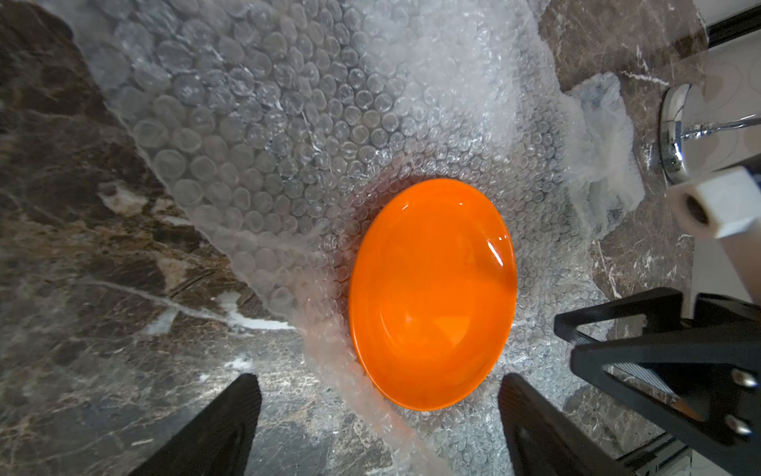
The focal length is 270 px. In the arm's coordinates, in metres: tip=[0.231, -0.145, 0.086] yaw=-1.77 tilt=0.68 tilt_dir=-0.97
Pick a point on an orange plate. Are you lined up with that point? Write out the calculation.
Orange plate: at (432, 294)
Where the gripper would land if lowered straight down: (314, 325)
Error right in the image ~ 0.088 m
Error up in the image ~ 0.010 m
Image right, in the arm's axes = (cos(yaw), sin(yaw)) = (cos(-1.77), sin(-1.77)) = (-0.198, -0.980)
Image up, in the arm's axes = (-sin(yaw), cos(yaw)) = (0.980, -0.198)
Move = error right * image right + error up * image up = 0.088 * (-0.198, -0.980) + 0.010 * (0.980, -0.198) = (-0.008, -0.088) m
Goal = tip + move = (0.231, -0.145) + (-0.008, -0.088) = (0.223, -0.233) m
Distance to move = sqrt((-0.008)**2 + (-0.088)**2) = 0.088 m
Lined up (within 0.02 m)? 0.088 >= 0.02, so no
